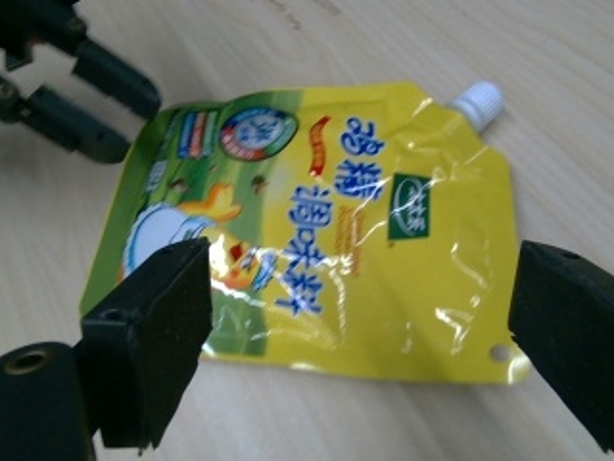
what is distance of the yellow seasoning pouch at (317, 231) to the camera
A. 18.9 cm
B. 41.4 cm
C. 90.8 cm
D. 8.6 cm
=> A
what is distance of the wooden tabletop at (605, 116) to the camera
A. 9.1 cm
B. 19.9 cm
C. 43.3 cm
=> B
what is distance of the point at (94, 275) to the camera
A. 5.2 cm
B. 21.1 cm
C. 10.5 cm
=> B
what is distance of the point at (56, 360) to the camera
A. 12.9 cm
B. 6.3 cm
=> B
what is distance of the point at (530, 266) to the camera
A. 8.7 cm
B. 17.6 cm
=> A
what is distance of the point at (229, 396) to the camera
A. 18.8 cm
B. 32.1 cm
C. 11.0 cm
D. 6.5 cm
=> A
